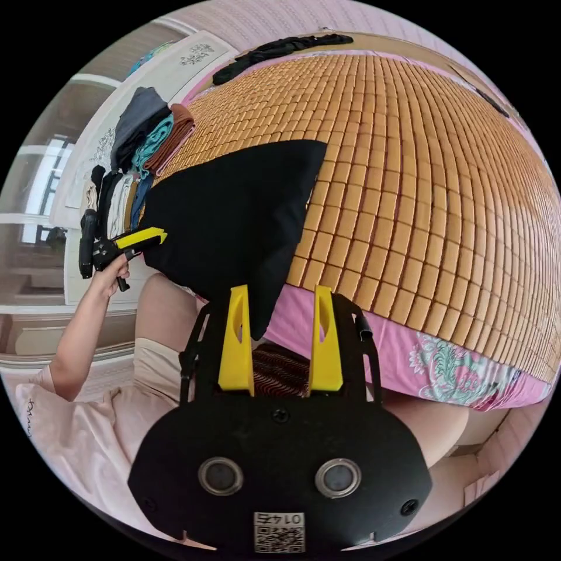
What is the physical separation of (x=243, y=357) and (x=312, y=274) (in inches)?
5.26

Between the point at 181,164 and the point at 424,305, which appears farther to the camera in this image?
the point at 181,164

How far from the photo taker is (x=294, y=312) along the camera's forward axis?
0.656ft

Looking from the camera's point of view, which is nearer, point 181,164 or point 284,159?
point 284,159

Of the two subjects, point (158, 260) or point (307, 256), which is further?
point (158, 260)

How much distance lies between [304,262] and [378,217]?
10.0 cm

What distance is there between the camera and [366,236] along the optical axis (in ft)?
0.52

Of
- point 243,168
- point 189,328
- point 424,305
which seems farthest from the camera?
point 189,328

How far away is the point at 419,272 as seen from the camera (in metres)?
0.14

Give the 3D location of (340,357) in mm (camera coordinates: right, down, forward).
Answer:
(26, 32, 68)

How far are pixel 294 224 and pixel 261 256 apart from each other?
0.05 metres

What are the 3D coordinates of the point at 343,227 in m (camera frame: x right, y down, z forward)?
(0.069, -0.067, 0.169)

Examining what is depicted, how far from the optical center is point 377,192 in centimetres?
15.1

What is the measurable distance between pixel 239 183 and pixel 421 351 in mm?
311

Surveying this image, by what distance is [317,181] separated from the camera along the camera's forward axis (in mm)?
180

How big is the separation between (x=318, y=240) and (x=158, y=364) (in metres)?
0.33

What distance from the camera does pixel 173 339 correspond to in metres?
0.28

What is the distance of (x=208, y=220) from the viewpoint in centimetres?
21.8

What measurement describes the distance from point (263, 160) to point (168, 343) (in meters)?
0.36

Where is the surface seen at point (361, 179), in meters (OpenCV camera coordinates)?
(0.095, -0.130, 0.158)

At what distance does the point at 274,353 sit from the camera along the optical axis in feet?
1.99

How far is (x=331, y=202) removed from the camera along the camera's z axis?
17.4cm

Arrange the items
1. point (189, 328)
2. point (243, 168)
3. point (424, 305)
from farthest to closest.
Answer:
point (189, 328)
point (243, 168)
point (424, 305)
